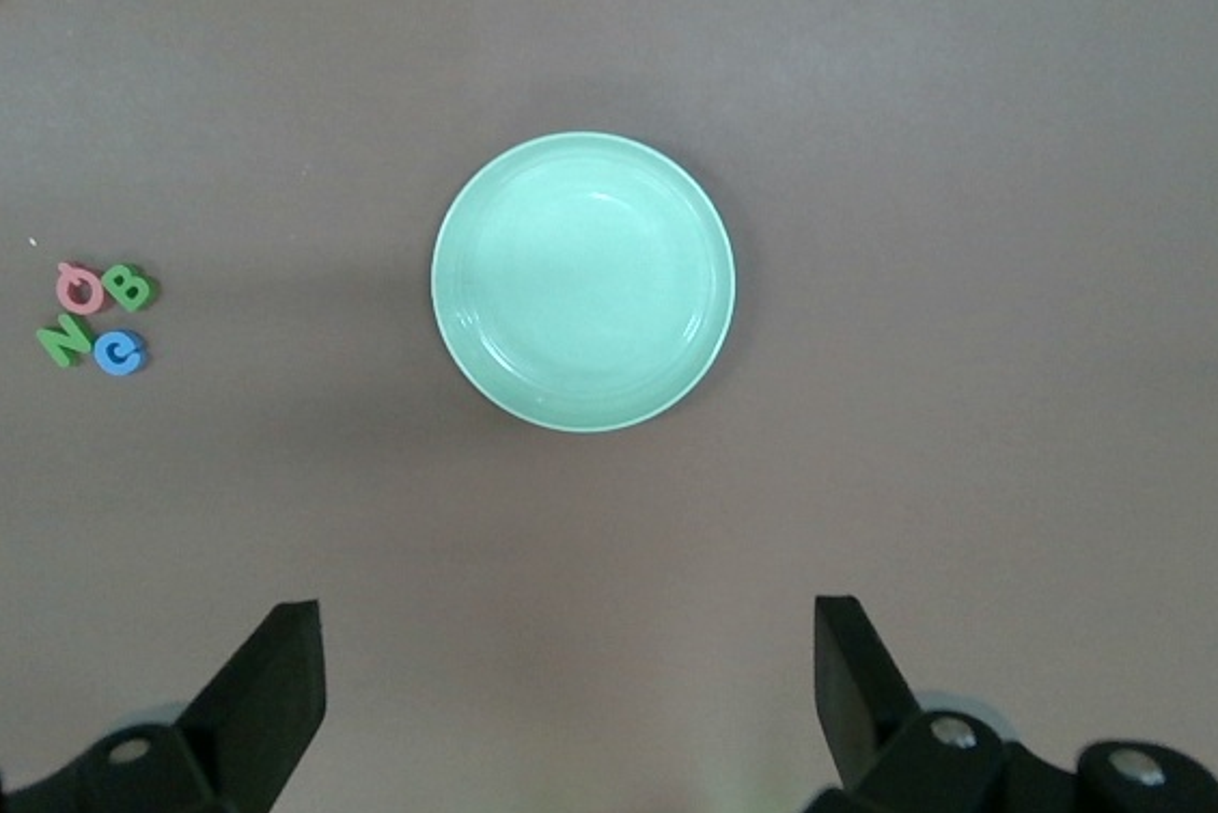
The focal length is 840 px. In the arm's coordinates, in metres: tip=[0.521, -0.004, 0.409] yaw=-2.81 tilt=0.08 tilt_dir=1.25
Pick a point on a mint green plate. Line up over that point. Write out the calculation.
Mint green plate: at (583, 264)
Going straight down, the gripper lands at: (629, 291)
Gap right in the image ≈ -0.031 m
Gap up in the image ≈ 0.019 m
Image right, in the arm's axes = (cos(yaw), sin(yaw)) = (cos(-2.81), sin(-2.81)) = (-0.946, -0.326)
Image up, in the arm's axes = (-sin(yaw), cos(yaw)) = (0.326, -0.946)
Move = gap right × image right + gap up × image up = -0.031 × (-0.946, -0.326) + 0.019 × (0.326, -0.946) = (0.036, -0.008) m
Goal = tip + move = (0.521, -0.004) + (0.036, -0.008) = (0.557, -0.012) m
Length of the move = √(0.036² + (-0.008)²) = 0.037 m
Lined up before moving (within 0.02 m)? 0.037 ≥ 0.02, so no
